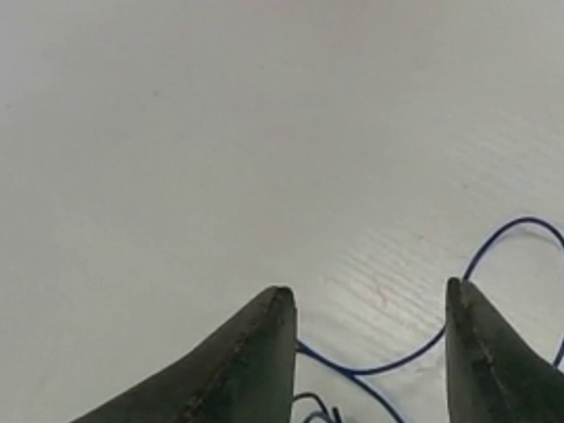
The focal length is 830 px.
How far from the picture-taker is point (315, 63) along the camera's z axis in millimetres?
348

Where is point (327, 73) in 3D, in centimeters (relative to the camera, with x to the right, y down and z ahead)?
(2.0, -5.8, 34.4)

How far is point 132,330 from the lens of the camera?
33.7cm

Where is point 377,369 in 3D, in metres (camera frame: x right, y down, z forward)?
(0.034, 0.056, 0.292)

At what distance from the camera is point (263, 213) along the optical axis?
1.092 feet

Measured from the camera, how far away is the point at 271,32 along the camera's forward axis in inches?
14.25

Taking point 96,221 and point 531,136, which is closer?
point 531,136

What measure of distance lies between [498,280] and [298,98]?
0.377ft

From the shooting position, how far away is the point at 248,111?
0.352 metres

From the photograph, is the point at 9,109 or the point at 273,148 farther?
the point at 9,109

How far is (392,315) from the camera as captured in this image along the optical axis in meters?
0.299

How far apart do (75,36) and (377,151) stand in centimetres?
16.5

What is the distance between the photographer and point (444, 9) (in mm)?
334

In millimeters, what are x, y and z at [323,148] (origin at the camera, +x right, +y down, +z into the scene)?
(17, -25, 333)

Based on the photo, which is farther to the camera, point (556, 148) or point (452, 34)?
point (452, 34)

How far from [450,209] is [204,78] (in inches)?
5.03

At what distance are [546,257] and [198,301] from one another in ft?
0.443

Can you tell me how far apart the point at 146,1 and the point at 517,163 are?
194 mm

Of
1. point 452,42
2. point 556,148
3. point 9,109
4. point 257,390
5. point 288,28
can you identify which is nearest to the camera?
point 257,390

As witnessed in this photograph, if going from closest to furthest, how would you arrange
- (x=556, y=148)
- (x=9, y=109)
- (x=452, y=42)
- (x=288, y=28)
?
1. (x=556, y=148)
2. (x=452, y=42)
3. (x=288, y=28)
4. (x=9, y=109)

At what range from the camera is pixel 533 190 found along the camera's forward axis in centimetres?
29.5

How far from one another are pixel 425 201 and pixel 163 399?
226mm

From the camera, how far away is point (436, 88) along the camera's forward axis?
324mm
